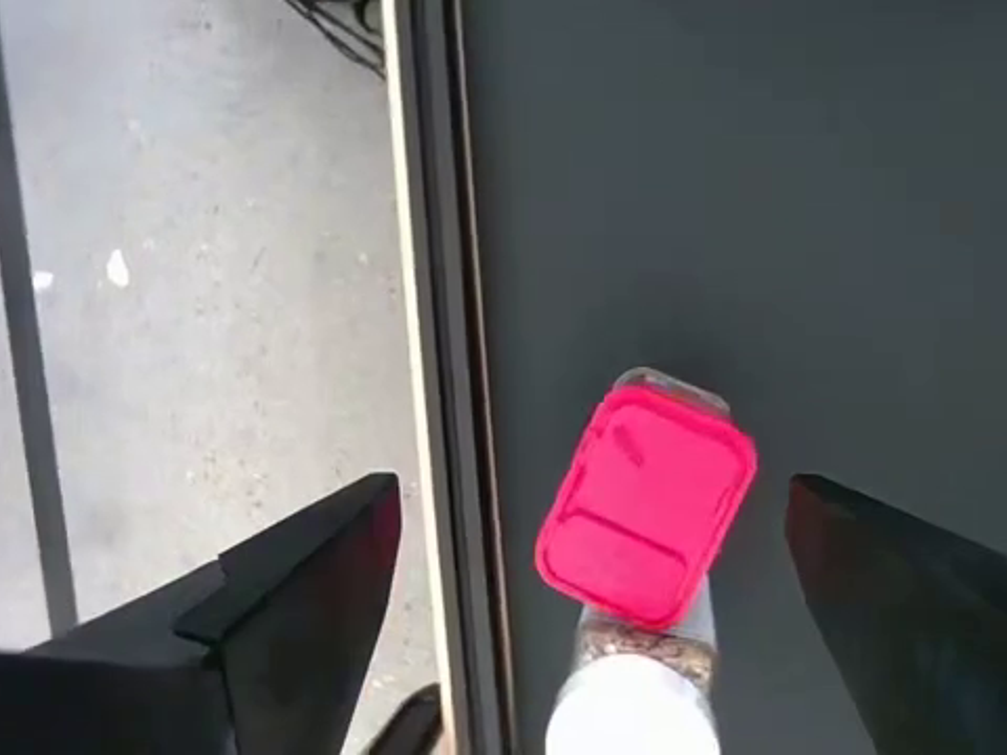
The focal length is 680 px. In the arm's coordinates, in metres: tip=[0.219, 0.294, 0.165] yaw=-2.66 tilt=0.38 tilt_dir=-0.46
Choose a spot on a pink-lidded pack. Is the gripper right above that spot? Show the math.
Pink-lidded pack: at (666, 464)
Going straight down, the gripper lands at: (647, 439)
Offset right in the picture ≈ 0.005 m
Offset up in the picture ≈ -0.007 m
Picture right, in the arm's axes = (cos(yaw), sin(yaw)) = (cos(-2.66), sin(-2.66)) = (-0.886, -0.463)
Picture up, in the arm's axes = (-sin(yaw), cos(yaw)) = (0.463, -0.886)
Move = offset right × picture right + offset up × picture up = 0.005 × (-0.886, -0.463) + (-0.007) × (0.463, -0.886) = (-0.008, 0.004) m
Goal = tip + move = (0.219, 0.294) + (-0.008, 0.004) = (0.211, 0.298) m
Distance to move = √((-0.008)² + 0.004²) = 0.009 m
Lined up (within 0.02 m)? 0.009 < 0.02, so yes
